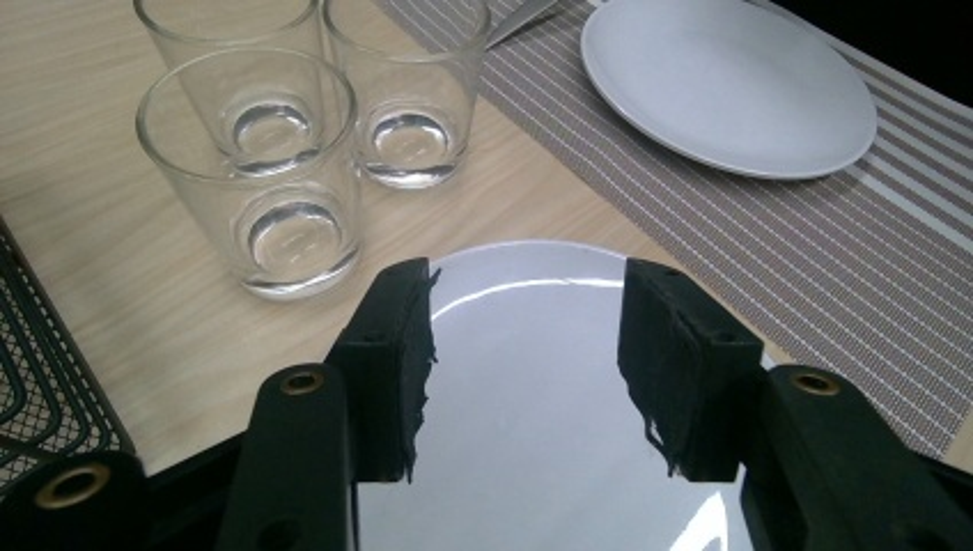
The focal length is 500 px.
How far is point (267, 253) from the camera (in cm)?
19.4
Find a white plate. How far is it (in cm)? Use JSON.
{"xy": [721, 79], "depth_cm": 35.5}
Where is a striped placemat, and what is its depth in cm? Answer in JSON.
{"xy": [831, 255], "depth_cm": 27.9}
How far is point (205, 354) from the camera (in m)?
0.212
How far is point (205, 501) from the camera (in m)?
0.063
